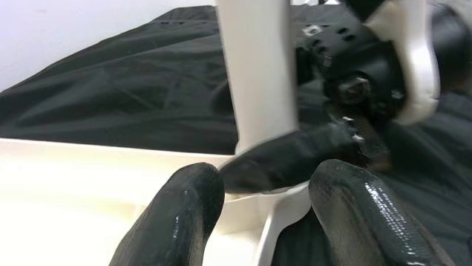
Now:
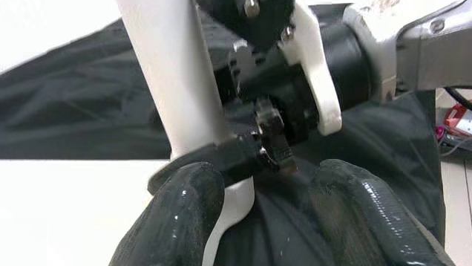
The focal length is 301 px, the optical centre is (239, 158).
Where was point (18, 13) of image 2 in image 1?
[71, 4]
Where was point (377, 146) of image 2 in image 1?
[437, 152]
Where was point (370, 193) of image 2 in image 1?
on the gripper
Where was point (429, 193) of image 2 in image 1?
out of view
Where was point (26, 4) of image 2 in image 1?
out of view
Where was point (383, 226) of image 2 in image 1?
on the gripper
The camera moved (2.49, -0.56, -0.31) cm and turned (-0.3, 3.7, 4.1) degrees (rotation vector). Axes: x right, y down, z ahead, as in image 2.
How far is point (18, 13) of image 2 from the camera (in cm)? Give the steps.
Match in image 1: (71, 4)
Lens distortion: small
Without the rotation = (71, 4) rotated by (0.3, -3.7, -4.1) degrees = (33, 9)
Disparity in x = 33 - 18 = 15 px
Pixels from centre = 33 - 239 = -206 px
Depth = (focal length * move right - pixels from centre * move ahead) / disparity = (301 * 2.49 - (-206) * (-0.31)) / 15 = (749.49 - 63.86) / 15 = 685.63 / 15 = 45.7 cm
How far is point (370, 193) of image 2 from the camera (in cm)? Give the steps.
Match in image 1: it moves with the camera, so can't triangulate
Depth by eye ≈ 6.8 cm
